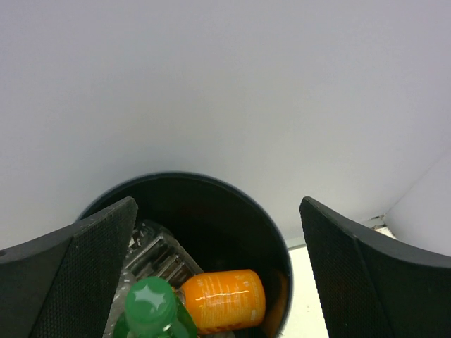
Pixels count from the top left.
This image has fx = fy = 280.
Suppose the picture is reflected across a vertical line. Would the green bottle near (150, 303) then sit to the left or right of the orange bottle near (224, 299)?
right
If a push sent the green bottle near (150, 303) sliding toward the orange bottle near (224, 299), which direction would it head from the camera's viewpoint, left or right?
right
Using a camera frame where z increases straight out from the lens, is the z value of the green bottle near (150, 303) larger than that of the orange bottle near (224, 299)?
no
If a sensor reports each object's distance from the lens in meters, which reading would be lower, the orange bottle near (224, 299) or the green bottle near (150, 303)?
the green bottle
